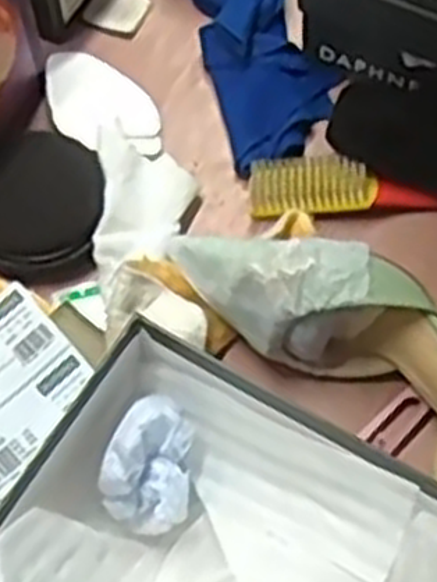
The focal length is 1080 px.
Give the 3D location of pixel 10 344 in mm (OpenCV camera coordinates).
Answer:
(-120, 31, 631)

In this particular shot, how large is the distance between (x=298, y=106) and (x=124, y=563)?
12.53 inches

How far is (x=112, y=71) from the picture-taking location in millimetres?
731

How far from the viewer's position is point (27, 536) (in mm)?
519

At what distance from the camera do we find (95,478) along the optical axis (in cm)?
57.1

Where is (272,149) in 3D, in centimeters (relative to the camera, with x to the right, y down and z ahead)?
(3.5, -9.2, 70.0)

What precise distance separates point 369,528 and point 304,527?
0.113ft

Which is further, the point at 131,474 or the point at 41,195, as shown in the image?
the point at 41,195

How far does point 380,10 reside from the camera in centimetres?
65.8

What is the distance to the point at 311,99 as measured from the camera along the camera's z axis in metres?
0.720

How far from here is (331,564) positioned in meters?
0.527

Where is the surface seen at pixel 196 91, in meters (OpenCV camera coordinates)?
(-0.015, -0.137, 0.736)

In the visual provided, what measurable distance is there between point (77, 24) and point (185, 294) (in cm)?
23.5

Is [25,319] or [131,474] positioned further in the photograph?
[25,319]

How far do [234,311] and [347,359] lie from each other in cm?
7.6

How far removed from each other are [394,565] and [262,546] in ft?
0.227

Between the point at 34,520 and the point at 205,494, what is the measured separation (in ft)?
0.295

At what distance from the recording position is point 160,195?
2.206 ft

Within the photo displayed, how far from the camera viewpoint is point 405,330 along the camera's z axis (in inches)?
23.96

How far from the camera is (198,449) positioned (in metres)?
0.570
